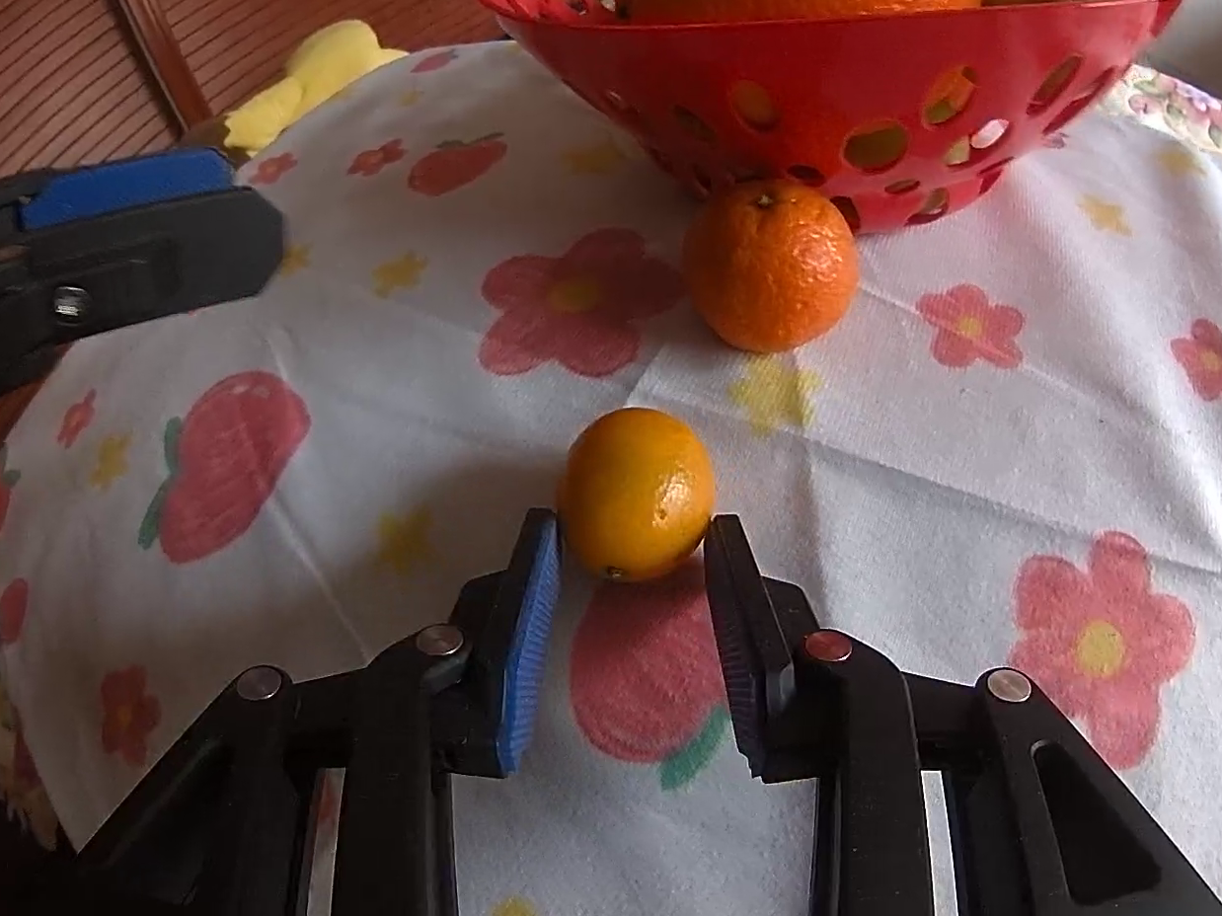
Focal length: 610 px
[request] What does the mandarin at (771, 265) measure across?
[reply] 43 mm.
[request] What does the small orange at (638, 492) measure across?
[reply] 30 mm.
[request] Tell me the distance between the red perforated basket at (796, 52) and the yellow plush toy at (322, 82).
[reply] 605 mm.
[request] how far away is the yellow plush toy at (322, 82) from the camera in this shot
[reply] 526 mm.
